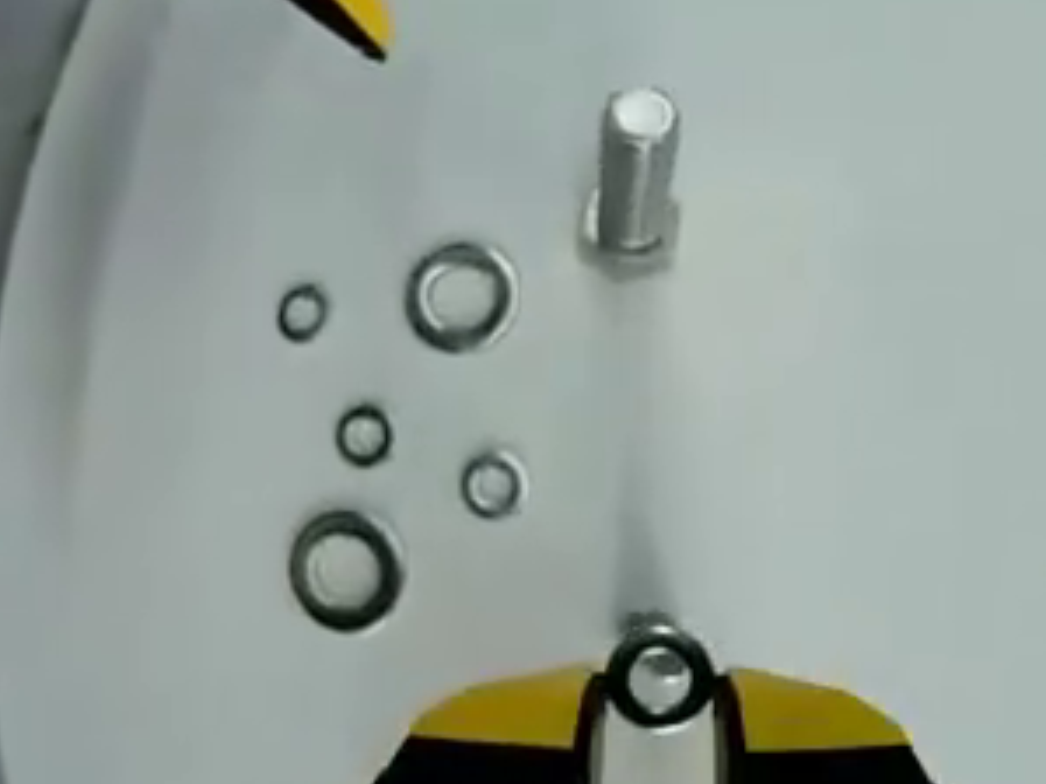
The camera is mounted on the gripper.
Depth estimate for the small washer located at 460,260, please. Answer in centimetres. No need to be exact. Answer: It's about 23cm away.
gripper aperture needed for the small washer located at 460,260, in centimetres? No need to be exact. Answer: Approximately 3cm.
